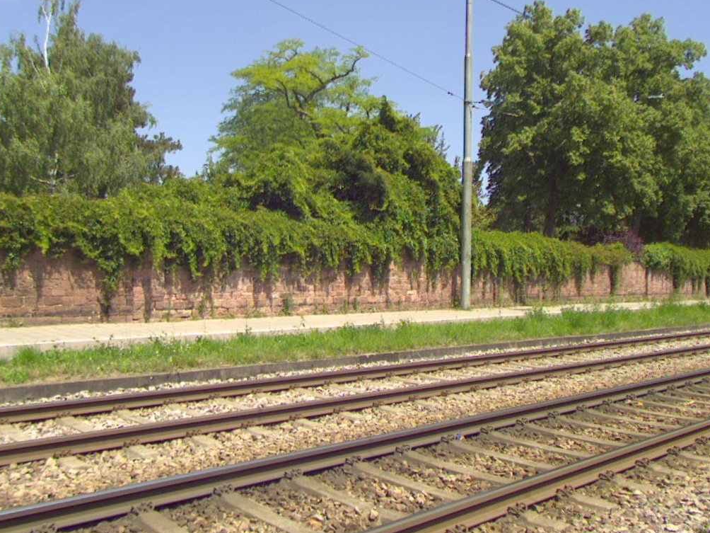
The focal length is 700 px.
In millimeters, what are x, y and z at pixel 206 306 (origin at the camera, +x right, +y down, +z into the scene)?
(-3539, 918, 16421)

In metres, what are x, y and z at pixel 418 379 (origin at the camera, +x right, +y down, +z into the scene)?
(0.92, 1.59, 10.49)

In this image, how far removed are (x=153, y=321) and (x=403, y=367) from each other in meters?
6.62

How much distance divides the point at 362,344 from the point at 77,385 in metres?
5.19

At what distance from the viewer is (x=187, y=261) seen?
622 inches

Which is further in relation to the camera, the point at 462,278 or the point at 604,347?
the point at 462,278

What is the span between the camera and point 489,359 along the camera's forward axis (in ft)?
41.2

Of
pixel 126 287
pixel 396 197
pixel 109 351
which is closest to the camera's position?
pixel 109 351

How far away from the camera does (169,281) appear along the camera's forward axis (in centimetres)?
1561

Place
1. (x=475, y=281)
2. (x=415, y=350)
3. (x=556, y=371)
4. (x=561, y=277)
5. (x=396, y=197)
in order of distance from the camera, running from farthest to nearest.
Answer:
(x=561, y=277), (x=475, y=281), (x=396, y=197), (x=415, y=350), (x=556, y=371)

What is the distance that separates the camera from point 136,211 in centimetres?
1485

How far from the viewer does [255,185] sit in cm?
1856

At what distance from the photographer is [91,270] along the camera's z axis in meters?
14.2

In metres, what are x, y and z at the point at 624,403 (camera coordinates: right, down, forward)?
(3.23, 1.60, 8.88)

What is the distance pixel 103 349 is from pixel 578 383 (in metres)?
6.80

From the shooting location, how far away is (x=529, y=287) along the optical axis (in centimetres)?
2784

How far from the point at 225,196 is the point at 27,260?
624 centimetres

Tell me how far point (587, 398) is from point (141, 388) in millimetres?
5409

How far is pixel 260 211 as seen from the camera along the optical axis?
705 inches

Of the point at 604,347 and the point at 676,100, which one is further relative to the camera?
the point at 676,100

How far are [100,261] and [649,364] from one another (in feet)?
34.9

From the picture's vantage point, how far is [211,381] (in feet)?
30.3

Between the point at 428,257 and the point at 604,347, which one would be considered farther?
the point at 428,257
